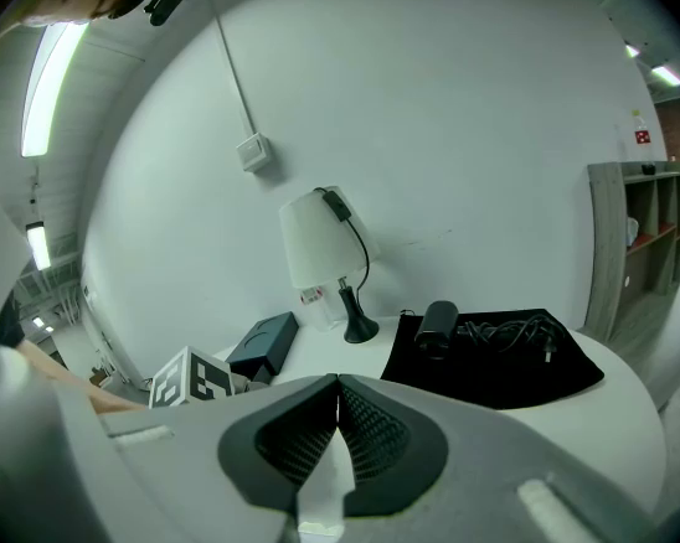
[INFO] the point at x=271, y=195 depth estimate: 53 centimetres
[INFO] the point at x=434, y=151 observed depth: 41 centimetres
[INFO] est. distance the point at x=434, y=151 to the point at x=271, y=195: 47 centimetres
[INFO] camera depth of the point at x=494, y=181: 39 centimetres
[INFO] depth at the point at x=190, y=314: 77 centimetres
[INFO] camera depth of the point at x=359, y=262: 34 centimetres
